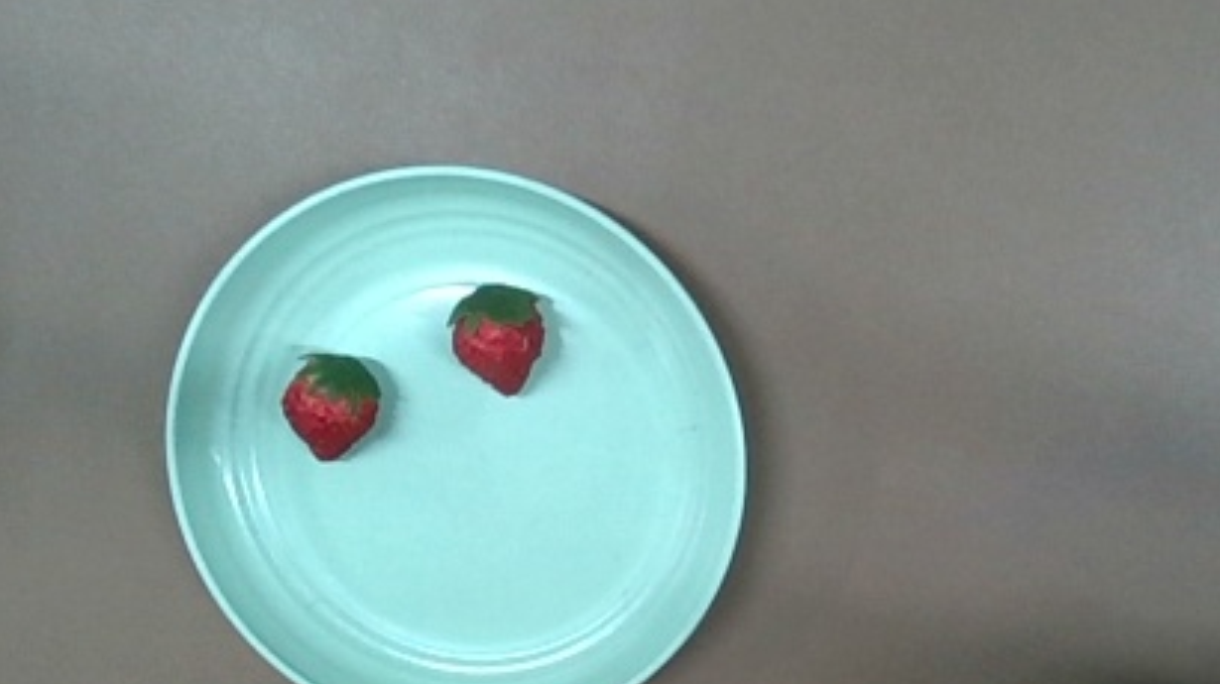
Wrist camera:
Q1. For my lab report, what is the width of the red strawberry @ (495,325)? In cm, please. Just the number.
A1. 2.9

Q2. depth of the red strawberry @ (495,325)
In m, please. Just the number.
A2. 0.371

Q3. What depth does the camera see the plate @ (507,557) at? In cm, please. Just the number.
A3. 41.6

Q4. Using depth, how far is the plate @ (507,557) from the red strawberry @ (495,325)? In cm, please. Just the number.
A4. 8.9

